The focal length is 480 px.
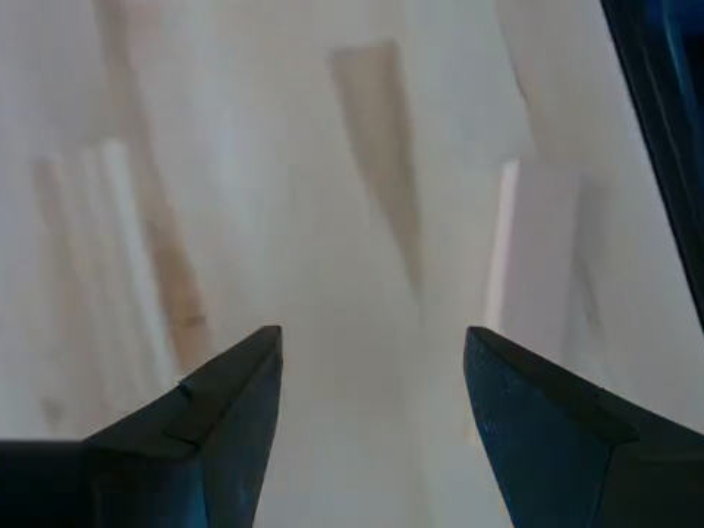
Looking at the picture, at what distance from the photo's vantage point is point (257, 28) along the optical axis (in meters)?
0.217

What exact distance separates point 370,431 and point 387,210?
0.317 ft

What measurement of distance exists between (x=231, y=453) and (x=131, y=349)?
5.71 inches

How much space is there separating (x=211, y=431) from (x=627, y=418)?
2.23 inches

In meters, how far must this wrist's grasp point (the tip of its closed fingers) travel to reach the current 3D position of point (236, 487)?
0.047

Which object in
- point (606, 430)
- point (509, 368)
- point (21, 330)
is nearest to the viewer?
point (606, 430)

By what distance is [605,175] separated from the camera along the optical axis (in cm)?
22.9

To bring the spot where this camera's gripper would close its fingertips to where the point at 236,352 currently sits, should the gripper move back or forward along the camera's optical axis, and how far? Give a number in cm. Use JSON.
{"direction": "back", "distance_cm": 2.2}

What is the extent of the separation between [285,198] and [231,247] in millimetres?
32

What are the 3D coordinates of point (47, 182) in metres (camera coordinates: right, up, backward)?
(-0.130, 0.035, -0.198)

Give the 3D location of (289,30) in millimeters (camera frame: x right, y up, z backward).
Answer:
(-29, 108, -219)

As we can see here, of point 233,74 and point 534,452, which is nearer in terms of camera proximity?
point 534,452

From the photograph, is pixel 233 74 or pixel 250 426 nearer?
pixel 250 426

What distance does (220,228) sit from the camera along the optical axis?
0.204 m

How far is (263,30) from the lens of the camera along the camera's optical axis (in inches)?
8.56

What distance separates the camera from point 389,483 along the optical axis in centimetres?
20.0

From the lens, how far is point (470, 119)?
0.736ft

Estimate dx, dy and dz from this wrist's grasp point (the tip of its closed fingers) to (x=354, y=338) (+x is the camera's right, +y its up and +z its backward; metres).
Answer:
(-0.006, -0.012, -0.096)

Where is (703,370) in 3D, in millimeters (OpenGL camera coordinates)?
(163, -49, -223)

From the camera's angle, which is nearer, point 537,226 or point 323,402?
point 323,402

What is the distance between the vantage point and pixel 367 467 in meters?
0.200

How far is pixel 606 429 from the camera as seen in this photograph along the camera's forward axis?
0.063m

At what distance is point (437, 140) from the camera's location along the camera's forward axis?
0.726 ft

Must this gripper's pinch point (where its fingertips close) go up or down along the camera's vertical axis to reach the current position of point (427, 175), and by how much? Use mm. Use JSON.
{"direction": "up", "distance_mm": 61}

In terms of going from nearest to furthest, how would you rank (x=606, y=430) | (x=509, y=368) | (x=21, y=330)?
(x=606, y=430), (x=509, y=368), (x=21, y=330)

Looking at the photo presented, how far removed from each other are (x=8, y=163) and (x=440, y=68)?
0.647 feet

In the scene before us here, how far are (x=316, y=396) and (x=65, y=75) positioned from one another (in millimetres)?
178
